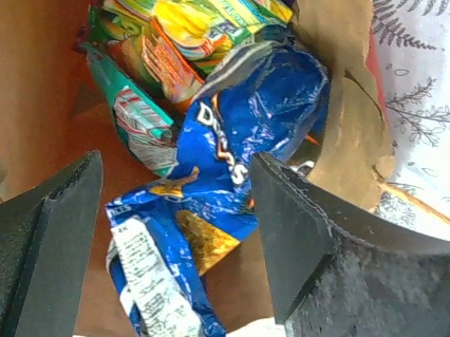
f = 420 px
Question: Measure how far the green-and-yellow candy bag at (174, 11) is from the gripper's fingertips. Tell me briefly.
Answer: It measures 190 millimetres.

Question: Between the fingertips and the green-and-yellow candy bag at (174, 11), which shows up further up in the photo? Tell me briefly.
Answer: The green-and-yellow candy bag at (174, 11) is further up in the photo.

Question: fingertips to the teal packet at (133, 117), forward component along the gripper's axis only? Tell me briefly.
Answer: 121 millimetres more.

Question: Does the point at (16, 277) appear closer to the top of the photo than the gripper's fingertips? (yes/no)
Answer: No.

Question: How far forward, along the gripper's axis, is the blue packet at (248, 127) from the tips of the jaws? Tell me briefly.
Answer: Around 50 millimetres forward.

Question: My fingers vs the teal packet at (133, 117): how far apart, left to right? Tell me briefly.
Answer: Close to 34 millimetres to the left.

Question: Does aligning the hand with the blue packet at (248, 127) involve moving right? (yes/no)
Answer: yes

